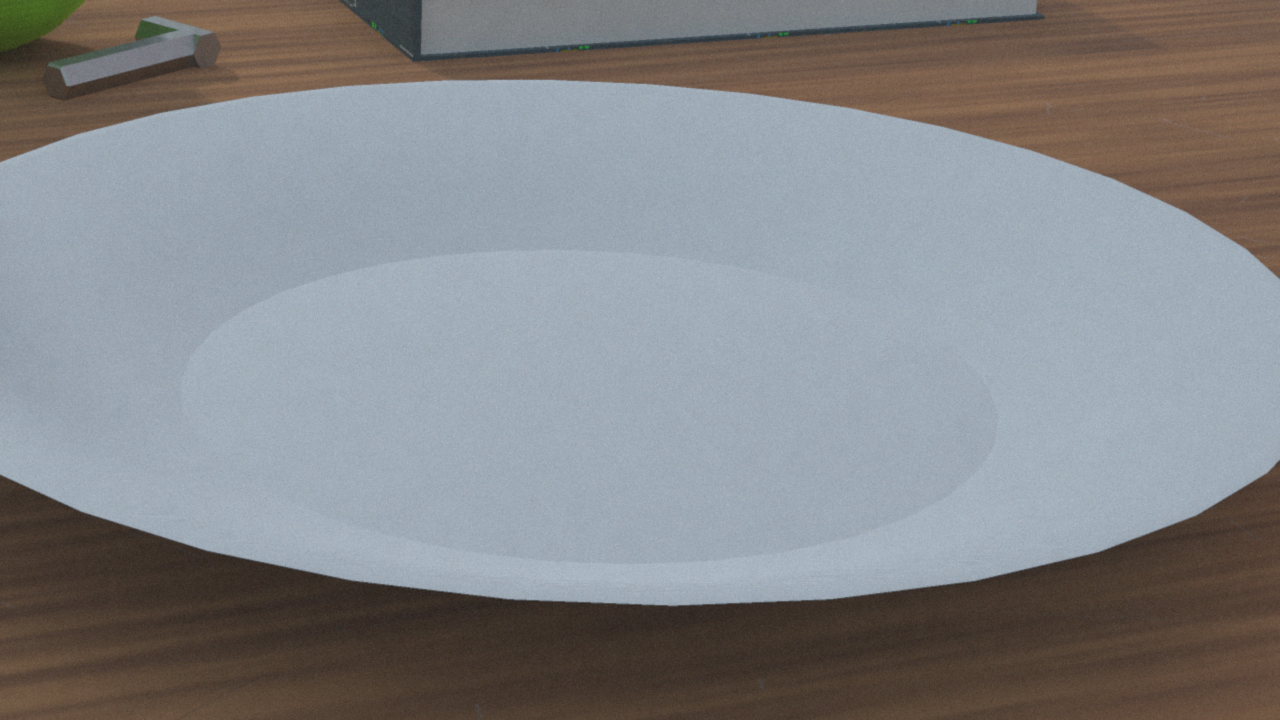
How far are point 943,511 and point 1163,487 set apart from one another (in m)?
0.036

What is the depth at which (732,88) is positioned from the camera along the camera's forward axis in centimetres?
65.8

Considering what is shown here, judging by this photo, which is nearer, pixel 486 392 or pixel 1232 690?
pixel 1232 690

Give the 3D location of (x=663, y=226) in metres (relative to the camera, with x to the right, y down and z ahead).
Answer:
(0.004, -0.025, 0.543)

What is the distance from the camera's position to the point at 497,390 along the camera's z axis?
471mm

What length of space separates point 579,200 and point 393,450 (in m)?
0.115

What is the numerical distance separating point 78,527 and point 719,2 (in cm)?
30.9

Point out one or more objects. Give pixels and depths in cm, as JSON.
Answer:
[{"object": "plate", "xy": [618, 343], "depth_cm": 49.4}]

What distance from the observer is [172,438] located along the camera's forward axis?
442mm

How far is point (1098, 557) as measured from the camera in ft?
1.417

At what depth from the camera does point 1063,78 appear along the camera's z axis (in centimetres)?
67.9

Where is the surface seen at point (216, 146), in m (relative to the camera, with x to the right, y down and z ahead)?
(-0.080, -0.040, 0.539)

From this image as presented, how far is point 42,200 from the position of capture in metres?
0.504

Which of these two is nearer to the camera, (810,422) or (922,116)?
(810,422)

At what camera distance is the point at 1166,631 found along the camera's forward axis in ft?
1.345

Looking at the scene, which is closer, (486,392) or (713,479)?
(713,479)

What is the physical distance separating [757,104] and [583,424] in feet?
0.426

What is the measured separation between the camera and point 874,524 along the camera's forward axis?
429 millimetres
